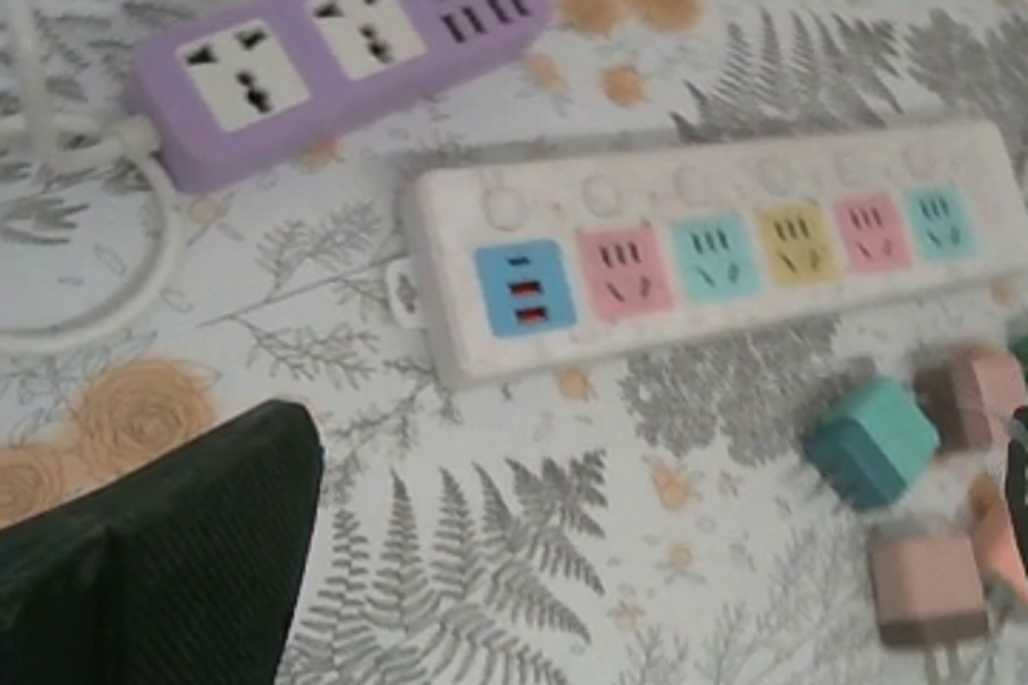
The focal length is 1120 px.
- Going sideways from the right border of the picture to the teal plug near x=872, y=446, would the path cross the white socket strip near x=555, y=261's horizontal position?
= no
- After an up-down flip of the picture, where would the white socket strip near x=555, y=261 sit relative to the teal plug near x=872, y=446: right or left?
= left
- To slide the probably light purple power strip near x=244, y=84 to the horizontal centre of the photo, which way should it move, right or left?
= right
